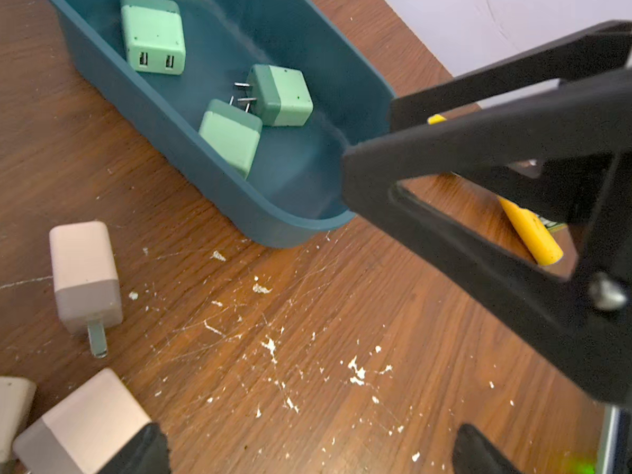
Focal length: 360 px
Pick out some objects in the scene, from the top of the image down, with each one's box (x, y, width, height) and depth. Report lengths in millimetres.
- green charger: [235, 64, 78, 63]; 285 mm
- green charger: [199, 100, 64, 78]; 253 mm
- pink charger: [49, 221, 74, 137]; 171 mm

